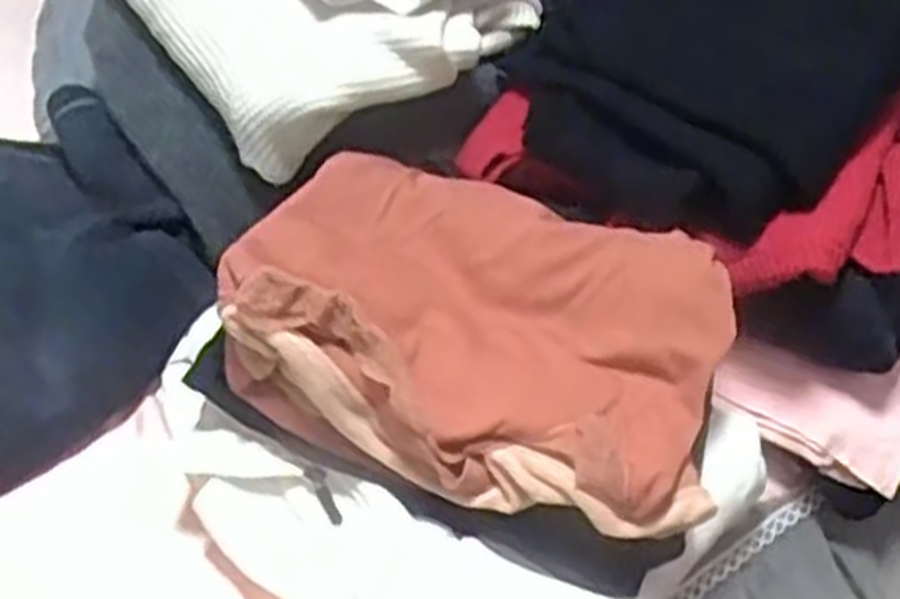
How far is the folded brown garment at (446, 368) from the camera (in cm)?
64.8
